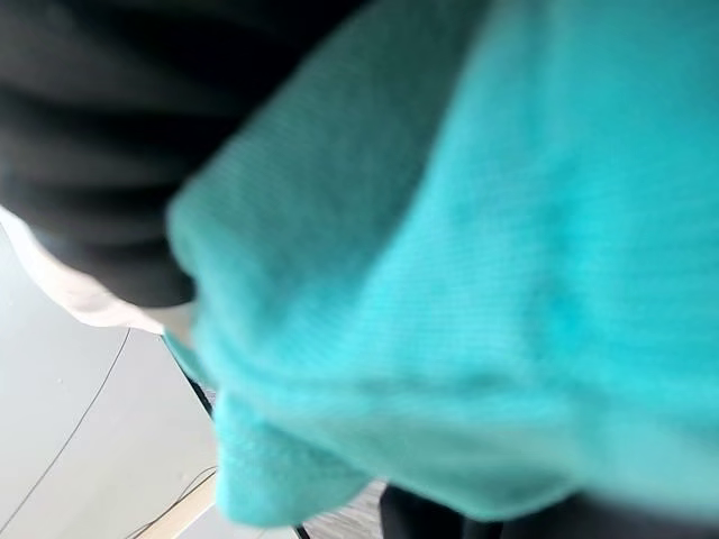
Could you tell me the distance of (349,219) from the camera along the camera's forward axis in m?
0.06

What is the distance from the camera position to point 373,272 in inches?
2.42

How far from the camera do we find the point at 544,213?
62 millimetres

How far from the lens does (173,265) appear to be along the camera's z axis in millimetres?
75

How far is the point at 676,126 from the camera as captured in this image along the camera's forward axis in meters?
0.06

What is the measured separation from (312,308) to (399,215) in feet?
0.08

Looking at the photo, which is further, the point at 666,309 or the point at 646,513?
the point at 646,513

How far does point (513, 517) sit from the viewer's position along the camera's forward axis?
9.0 cm

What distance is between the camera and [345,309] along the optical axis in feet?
0.20

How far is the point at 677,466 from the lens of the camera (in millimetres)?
71

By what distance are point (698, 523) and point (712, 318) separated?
75mm

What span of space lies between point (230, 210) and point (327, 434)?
1.81 inches

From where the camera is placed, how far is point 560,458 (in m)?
0.07

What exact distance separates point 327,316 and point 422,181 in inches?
1.15

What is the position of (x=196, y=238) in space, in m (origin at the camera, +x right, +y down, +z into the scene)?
(-0.029, -0.008, 0.064)

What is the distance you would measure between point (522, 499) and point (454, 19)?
0.10 m

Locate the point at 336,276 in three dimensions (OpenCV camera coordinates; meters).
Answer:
(-0.003, -0.001, 0.063)

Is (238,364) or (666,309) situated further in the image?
(238,364)

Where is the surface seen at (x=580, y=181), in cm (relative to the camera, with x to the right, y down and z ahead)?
(4.3, -1.9, 6.3)

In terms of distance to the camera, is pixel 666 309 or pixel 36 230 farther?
pixel 36 230

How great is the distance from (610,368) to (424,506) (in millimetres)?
50
